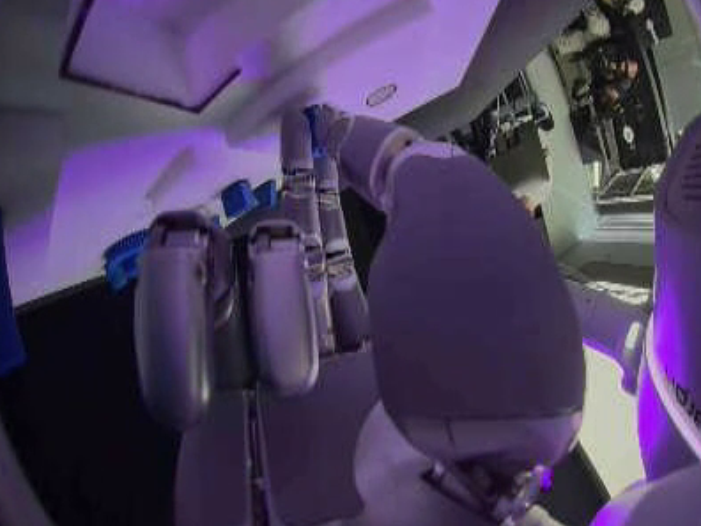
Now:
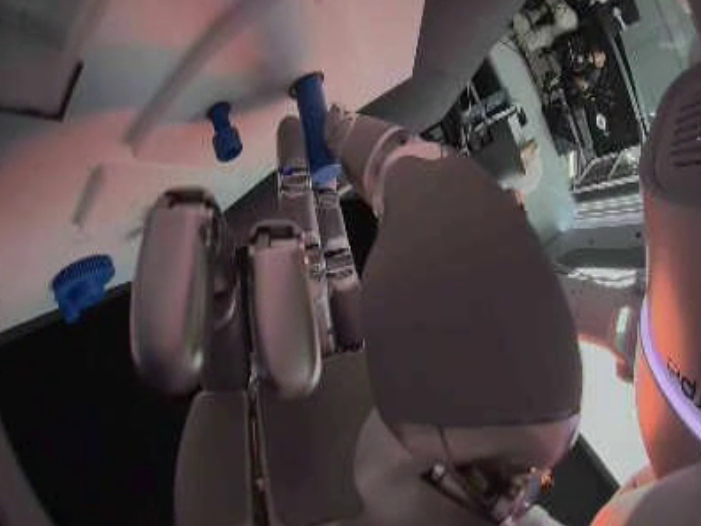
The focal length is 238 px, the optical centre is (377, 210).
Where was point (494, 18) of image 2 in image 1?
[539, 38]
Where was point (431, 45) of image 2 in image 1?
[481, 61]
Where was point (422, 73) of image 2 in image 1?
[468, 84]
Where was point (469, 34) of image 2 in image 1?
[514, 52]
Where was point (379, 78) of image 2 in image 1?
[434, 88]
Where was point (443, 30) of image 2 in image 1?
[494, 50]
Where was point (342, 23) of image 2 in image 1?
[421, 46]
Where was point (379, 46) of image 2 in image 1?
[442, 63]
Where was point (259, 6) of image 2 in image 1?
[367, 30]
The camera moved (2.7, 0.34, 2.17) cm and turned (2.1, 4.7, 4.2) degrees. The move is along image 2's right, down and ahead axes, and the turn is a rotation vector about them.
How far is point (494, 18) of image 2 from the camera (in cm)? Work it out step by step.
Match in image 1: (539, 38)
Lens distortion: too large to triangulate
Depth: about 19.2 cm
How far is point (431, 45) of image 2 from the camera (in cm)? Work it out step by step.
Match in image 1: (481, 61)
Lens distortion: too large to triangulate
Depth: about 18.7 cm
